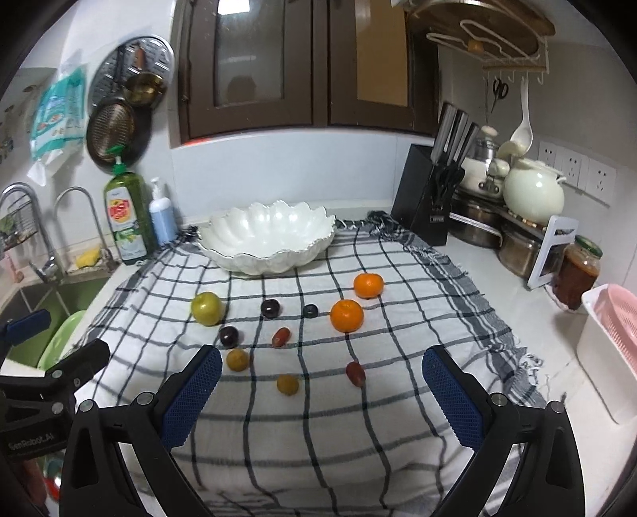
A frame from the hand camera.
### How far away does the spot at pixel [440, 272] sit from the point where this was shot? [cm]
approx. 44.4 cm

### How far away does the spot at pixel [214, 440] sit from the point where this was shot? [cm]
approx. 18.5 cm

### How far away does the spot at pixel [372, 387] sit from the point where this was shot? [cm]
approx. 24.6 cm

